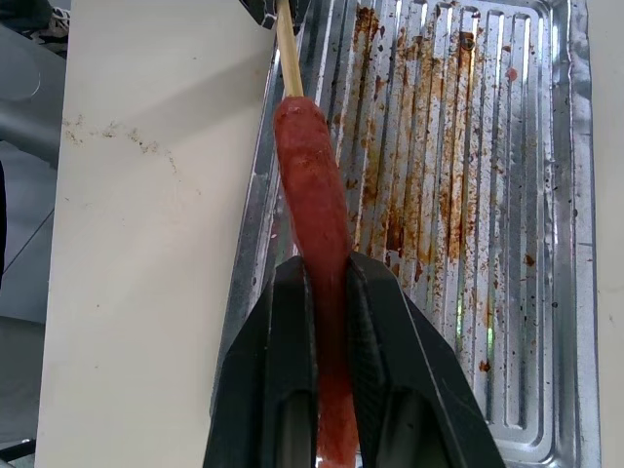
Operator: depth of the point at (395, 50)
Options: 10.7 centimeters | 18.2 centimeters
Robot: 18.2 centimeters
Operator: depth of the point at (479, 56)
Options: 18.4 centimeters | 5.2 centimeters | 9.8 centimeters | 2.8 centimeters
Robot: 18.4 centimeters
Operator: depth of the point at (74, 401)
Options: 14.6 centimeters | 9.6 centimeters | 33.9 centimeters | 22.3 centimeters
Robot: 14.6 centimeters
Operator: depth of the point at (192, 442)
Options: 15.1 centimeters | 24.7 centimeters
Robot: 15.1 centimeters
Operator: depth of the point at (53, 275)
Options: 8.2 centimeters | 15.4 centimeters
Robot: 15.4 centimeters
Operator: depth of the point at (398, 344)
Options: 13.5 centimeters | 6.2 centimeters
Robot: 6.2 centimeters
